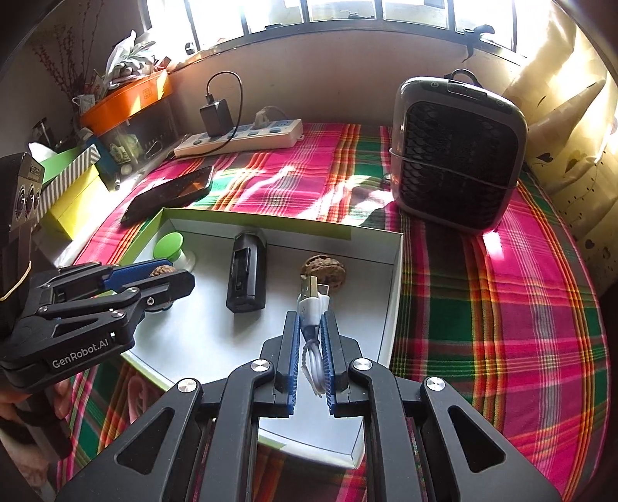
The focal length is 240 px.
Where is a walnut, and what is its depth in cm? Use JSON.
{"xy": [329, 270], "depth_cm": 15.7}
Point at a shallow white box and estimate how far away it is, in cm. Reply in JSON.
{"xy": [179, 344], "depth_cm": 16.1}
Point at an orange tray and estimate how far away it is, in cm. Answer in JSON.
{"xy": [142, 91], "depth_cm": 33.5}
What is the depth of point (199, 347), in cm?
15.8
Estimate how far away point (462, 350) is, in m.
0.131
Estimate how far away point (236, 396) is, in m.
0.060
